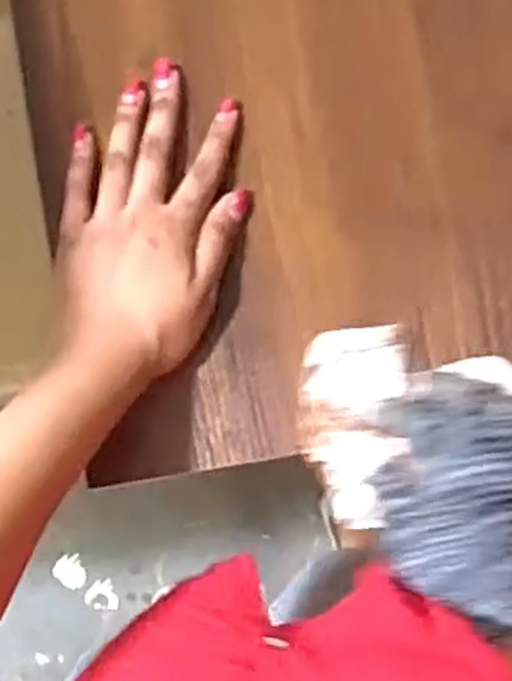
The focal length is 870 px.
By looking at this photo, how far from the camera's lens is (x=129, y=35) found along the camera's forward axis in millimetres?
560

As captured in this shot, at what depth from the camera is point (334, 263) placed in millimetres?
524

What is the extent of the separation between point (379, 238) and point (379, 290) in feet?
0.098

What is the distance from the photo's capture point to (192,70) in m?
0.555

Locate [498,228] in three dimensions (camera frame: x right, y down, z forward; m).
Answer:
(0.136, -0.060, 0.528)

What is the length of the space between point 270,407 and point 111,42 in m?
0.246

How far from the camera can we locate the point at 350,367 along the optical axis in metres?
0.490

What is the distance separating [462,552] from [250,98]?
0.294m

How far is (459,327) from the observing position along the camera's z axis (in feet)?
1.682

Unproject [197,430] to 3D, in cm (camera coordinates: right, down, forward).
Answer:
(-3.5, 5.3, 49.8)

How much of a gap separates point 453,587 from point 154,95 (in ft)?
1.071

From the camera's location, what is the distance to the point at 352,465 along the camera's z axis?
0.478m

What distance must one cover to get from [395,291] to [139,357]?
15.7 cm

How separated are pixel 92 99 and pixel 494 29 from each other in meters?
0.237

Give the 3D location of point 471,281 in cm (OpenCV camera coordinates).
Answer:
(12.1, -3.0, 51.9)

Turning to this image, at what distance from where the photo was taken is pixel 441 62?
0.545 meters

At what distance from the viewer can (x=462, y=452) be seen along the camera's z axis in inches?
17.43

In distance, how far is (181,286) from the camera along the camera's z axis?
0.483m
